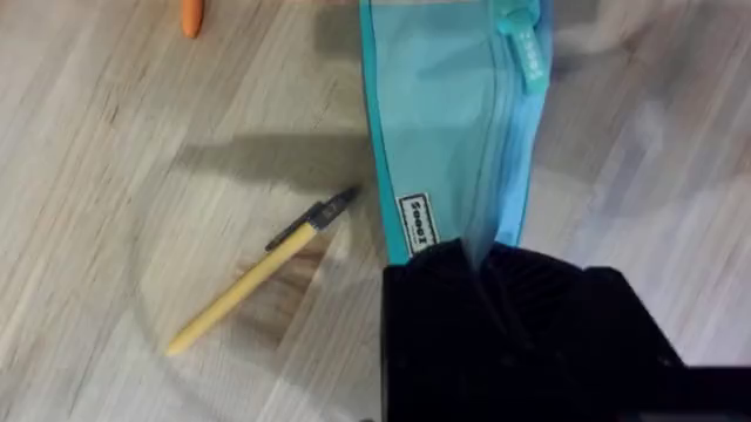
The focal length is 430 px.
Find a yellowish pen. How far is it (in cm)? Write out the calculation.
Pixel: (252, 281)
Opposite edges: (166, 349), (354, 185)
Span in the image = √((354 − 166)² + (349 − 185)²) = 249 px
Actual span ≈ 14.8 cm
Distance from the camera = focal length × actual span / span in the image = 430 × 14.8 / 249 = 25.6 cm
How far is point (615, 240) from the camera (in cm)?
28.4
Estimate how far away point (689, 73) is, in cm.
28.5
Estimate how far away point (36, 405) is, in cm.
25.0
